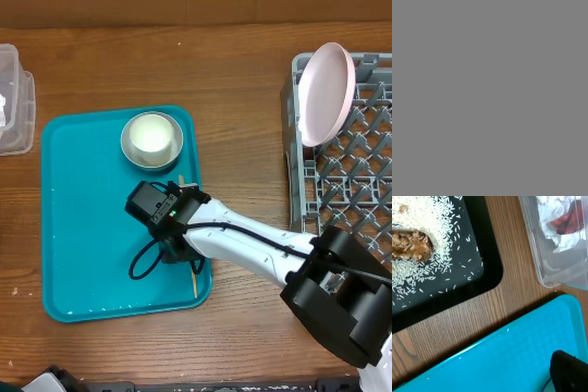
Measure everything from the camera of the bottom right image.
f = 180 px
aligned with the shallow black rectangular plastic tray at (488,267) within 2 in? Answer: yep
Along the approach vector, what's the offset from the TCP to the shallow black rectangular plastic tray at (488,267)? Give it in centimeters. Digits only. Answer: 18.6
